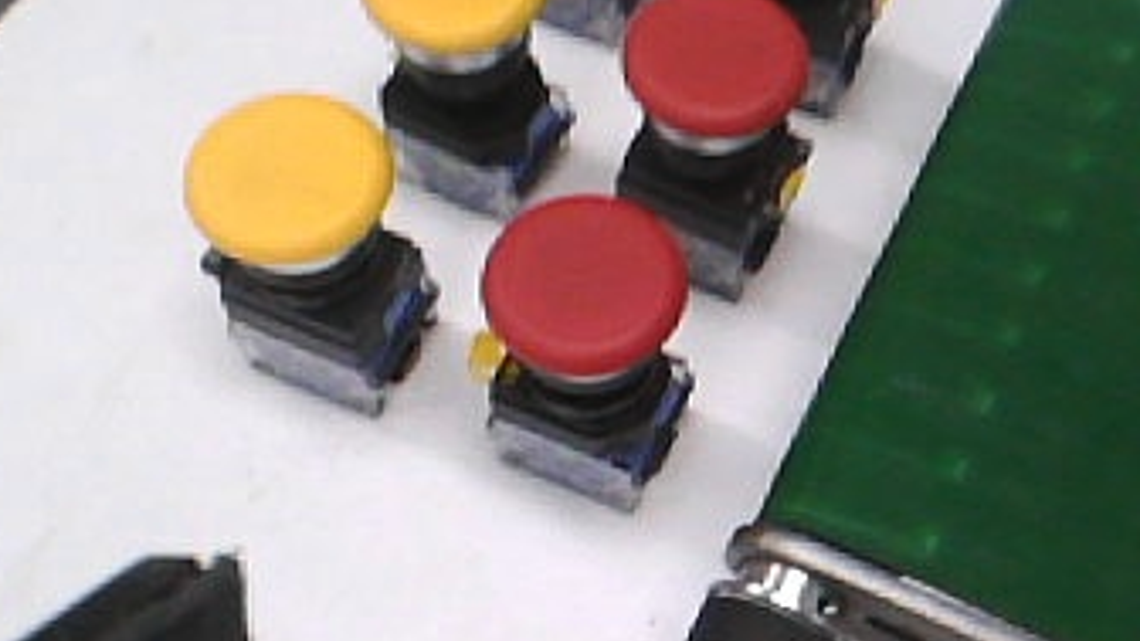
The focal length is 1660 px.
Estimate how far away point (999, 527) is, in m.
0.295
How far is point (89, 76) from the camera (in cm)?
41.2
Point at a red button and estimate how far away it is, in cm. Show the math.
Location: (585, 276)
Endpoints: (483, 288), (687, 288)
Span in pixels = 687 - 483 = 204 px
Physical span ~ 3.7 cm
Depth = focal length * physical span / span in pixels = 1660 * 3.7 / 204 = 30.1 cm
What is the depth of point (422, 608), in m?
0.352
